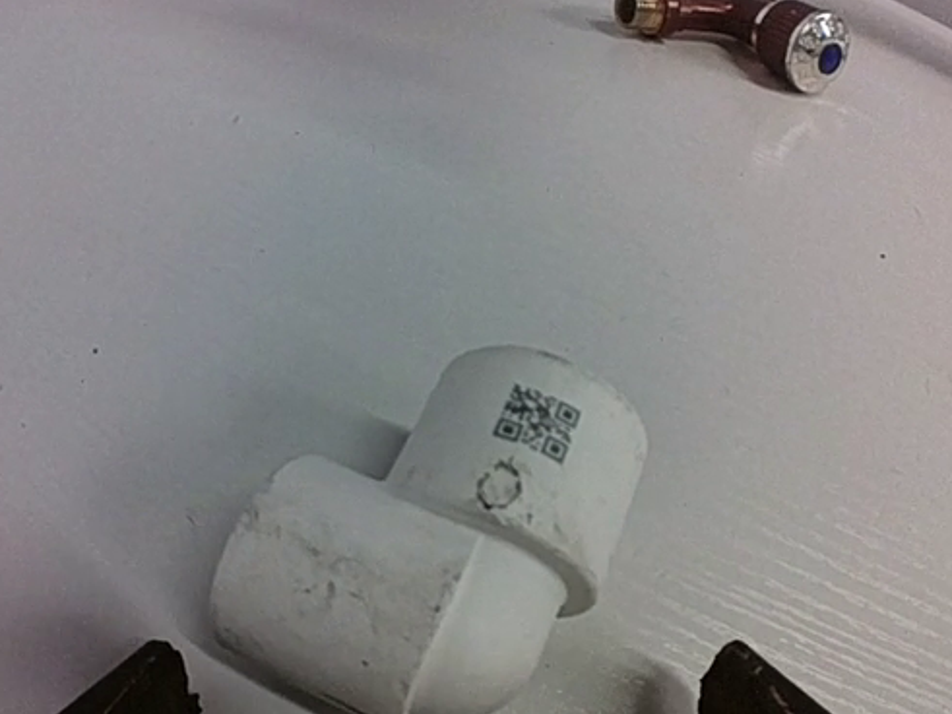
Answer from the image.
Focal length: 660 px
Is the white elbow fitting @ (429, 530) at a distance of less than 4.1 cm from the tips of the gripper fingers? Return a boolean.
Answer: true
